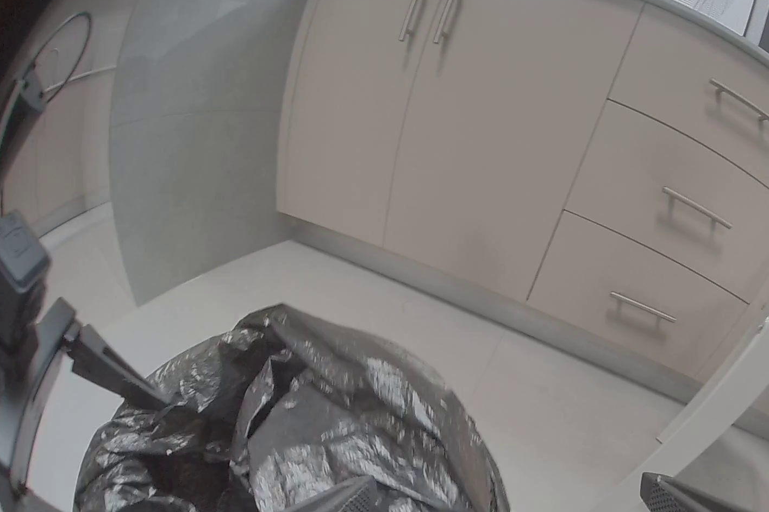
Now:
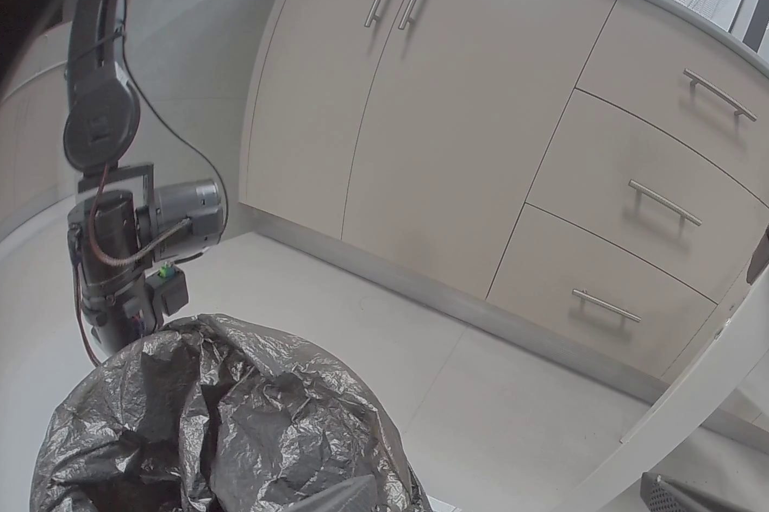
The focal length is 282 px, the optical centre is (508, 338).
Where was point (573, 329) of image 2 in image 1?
[610, 330]
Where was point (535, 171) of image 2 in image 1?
[573, 180]
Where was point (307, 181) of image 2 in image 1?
[348, 190]
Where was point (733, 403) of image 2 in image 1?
[766, 401]
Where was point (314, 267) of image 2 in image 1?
[355, 273]
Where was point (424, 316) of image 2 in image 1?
[465, 320]
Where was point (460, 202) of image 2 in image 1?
[501, 209]
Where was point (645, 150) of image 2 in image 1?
[677, 157]
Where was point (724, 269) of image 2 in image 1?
[754, 269]
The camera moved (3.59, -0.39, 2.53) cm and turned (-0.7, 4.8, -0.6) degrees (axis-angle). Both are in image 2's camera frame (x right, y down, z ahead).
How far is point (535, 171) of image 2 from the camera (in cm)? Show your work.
In image 1: (573, 180)
Lens distortion: too large to triangulate
Depth by eye: about 45.5 cm
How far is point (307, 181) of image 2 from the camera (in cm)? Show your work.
In image 1: (348, 190)
Lens distortion: too large to triangulate
Depth by eye: about 51.5 cm
